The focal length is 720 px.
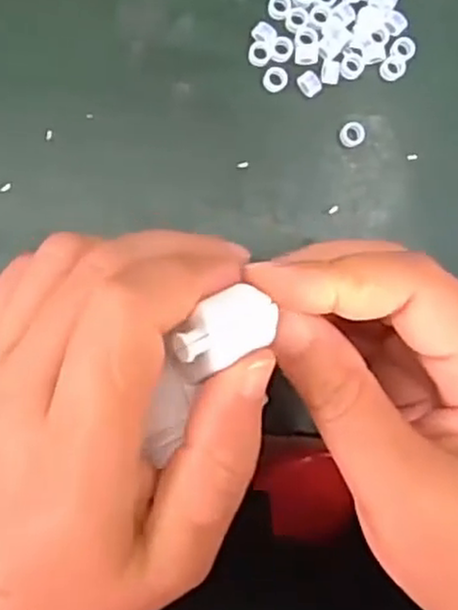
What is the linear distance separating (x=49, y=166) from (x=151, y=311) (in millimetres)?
110

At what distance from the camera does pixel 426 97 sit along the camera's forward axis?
0.896 feet

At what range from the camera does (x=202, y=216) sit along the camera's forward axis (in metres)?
0.265

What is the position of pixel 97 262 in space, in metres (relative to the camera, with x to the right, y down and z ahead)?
(-0.034, -0.011, 0.187)

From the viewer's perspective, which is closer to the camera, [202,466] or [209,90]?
[202,466]

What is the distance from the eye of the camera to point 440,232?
276mm

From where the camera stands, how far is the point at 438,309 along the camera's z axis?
0.193 m

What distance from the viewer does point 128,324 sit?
173 millimetres

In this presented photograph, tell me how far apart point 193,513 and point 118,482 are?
0.076 ft

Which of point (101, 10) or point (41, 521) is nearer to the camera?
point (41, 521)

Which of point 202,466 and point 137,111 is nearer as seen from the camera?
point 202,466

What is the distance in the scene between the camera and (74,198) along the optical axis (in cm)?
26.0

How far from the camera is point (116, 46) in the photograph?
0.263 m

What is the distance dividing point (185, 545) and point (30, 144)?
151 millimetres

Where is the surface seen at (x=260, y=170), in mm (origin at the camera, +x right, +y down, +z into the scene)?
(12, -52, 269)

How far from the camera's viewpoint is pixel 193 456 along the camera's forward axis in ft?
0.627

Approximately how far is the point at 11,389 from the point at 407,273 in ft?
0.353

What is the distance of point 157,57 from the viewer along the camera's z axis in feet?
0.865

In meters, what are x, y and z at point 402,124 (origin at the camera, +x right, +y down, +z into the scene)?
(0.068, -0.070, 0.272)

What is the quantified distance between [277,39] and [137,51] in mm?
54

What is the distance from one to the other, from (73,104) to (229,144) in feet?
0.198
